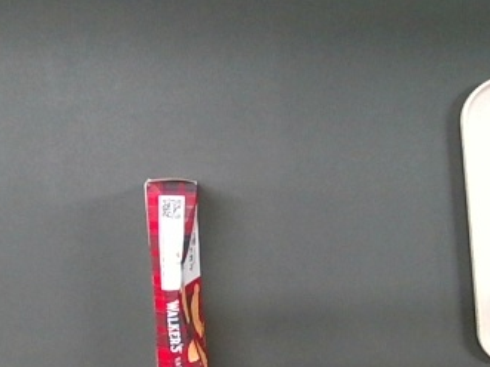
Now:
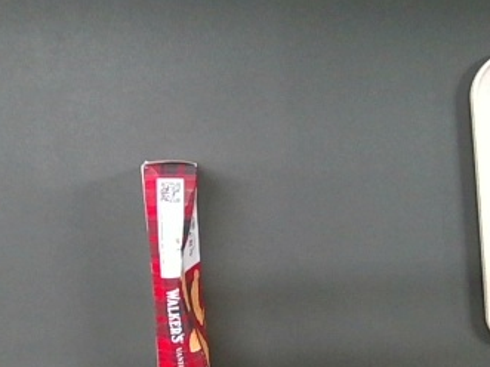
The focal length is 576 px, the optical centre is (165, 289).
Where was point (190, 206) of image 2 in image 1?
[190, 222]
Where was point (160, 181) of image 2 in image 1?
[162, 198]
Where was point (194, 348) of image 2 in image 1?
[193, 358]
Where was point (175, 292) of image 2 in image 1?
[175, 303]
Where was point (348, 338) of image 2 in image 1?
[343, 352]
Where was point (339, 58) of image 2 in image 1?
[335, 84]
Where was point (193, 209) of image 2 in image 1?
[193, 225]
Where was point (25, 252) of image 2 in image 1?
[33, 264]
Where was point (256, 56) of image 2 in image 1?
[256, 81]
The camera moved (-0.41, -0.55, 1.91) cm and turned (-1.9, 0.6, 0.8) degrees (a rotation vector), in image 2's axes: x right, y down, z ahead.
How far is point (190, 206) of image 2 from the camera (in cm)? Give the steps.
In image 1: (190, 222)
Lens distortion: small
With the camera's turn undone = (190, 222) rotated by (1.9, -0.6, -0.8) degrees = (183, 202)
Disparity in x = 183 - 190 = -7 px, too small to triangulate
Depth ≈ 42.2 cm
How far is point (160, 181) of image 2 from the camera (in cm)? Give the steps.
In image 1: (162, 198)
Lens distortion: small
With the camera's turn undone = (162, 198) rotated by (1.9, -0.6, -0.8) degrees = (155, 178)
Disparity in x = 155 - 160 = -5 px, too small to triangulate
Depth ≈ 41.1 cm
